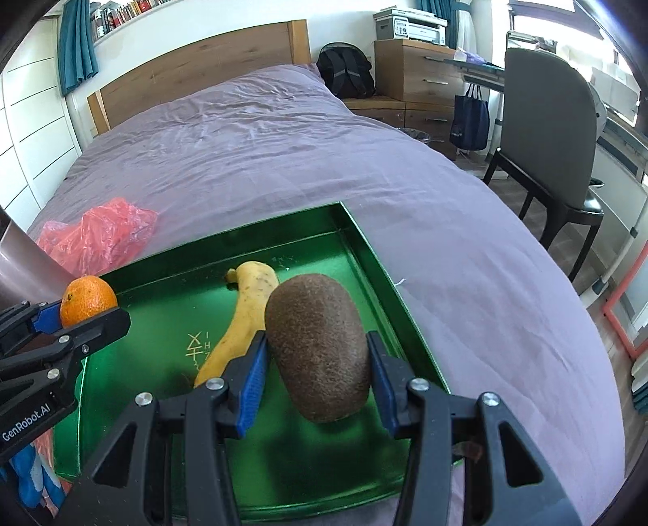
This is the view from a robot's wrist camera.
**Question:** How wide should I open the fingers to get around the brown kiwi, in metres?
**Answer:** The true width of the brown kiwi is 0.041 m.

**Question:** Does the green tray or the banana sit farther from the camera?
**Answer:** As for the green tray and the banana, the farther away is the banana.

